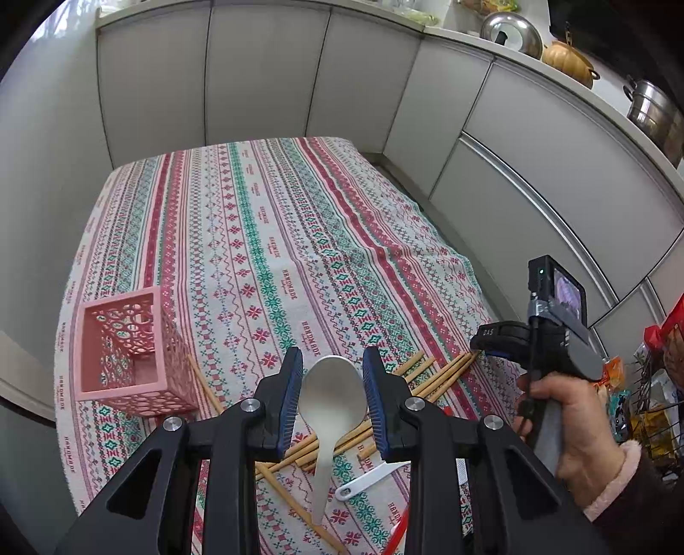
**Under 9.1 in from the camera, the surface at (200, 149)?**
No.

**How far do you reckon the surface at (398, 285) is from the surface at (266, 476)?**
Approx. 10.9 in.

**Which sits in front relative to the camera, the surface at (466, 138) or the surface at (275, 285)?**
The surface at (275, 285).

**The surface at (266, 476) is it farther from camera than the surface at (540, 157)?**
No.

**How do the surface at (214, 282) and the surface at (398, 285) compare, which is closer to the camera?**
The surface at (214, 282).

